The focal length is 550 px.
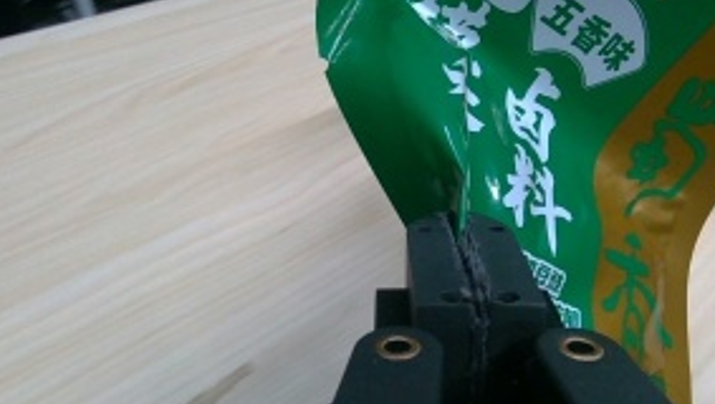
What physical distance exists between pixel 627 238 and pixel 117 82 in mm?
333

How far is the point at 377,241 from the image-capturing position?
11.57 inches

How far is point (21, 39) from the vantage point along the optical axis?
39.9 centimetres

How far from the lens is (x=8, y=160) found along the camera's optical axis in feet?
1.047

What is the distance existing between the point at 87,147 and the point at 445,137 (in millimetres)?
272

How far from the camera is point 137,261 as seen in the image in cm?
27.7

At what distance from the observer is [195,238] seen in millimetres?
288

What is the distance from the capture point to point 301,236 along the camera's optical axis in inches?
11.56

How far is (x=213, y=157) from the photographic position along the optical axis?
1.085 feet

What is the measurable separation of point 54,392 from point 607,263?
217 millimetres

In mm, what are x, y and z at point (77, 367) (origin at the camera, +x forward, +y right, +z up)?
(237, -117, -70)

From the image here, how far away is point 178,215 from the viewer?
0.976ft

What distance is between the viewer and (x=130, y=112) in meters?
0.355

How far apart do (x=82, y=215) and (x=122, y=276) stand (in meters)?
0.047

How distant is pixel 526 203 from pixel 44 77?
34.4cm

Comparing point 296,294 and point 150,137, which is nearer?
point 296,294

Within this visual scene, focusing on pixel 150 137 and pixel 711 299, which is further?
pixel 150 137

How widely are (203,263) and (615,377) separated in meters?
0.240

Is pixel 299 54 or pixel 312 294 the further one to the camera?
pixel 299 54

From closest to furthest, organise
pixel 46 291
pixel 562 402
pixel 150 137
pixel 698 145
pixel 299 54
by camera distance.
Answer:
pixel 562 402 → pixel 698 145 → pixel 46 291 → pixel 150 137 → pixel 299 54

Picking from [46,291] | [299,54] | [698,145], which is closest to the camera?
[698,145]

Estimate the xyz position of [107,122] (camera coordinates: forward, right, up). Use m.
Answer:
(0.346, -0.149, 0.047)

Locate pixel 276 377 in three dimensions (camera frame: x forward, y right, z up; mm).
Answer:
(238, -34, -76)
